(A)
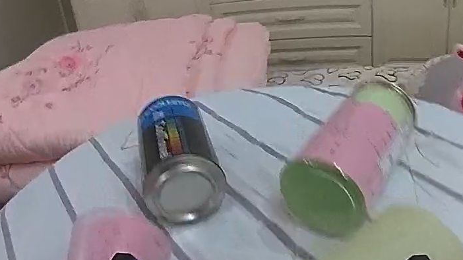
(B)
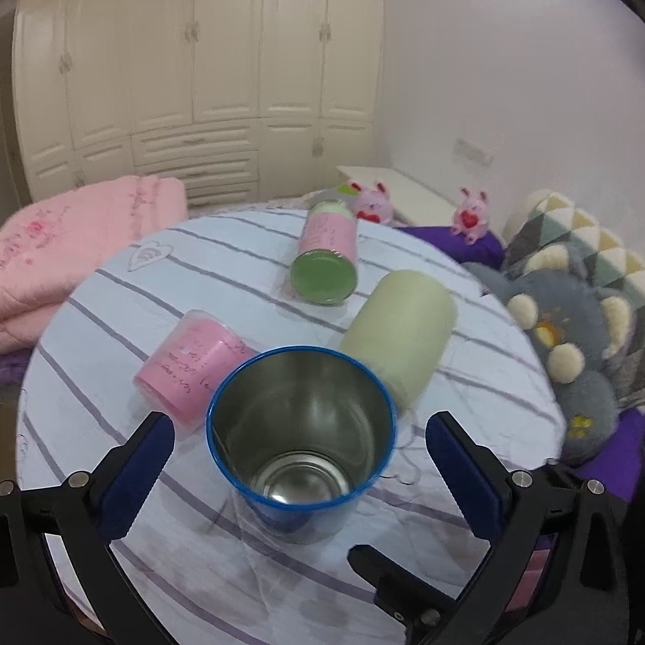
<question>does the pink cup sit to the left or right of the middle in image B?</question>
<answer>left</answer>
